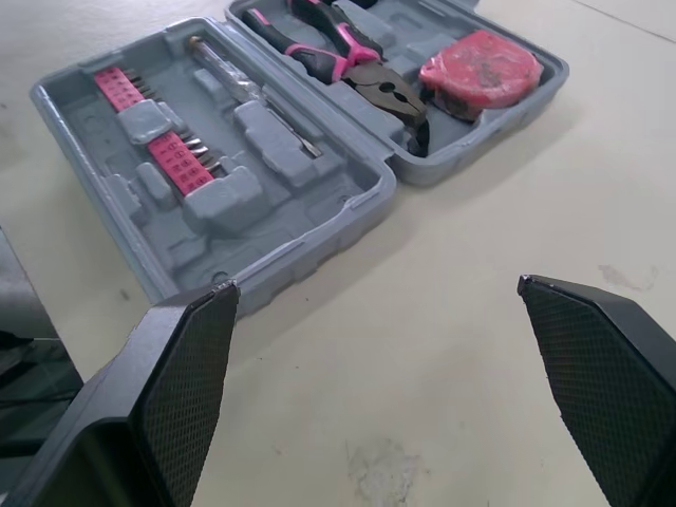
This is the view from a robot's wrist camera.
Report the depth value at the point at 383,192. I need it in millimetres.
approximately 190 mm

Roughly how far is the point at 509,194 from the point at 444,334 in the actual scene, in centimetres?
approximately 8.6 cm

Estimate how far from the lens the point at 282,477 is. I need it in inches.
approximately 5.8 in

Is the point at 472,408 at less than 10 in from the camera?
yes

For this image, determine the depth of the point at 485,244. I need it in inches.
approximately 7.7 in

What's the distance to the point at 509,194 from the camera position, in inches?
approximately 8.4 in

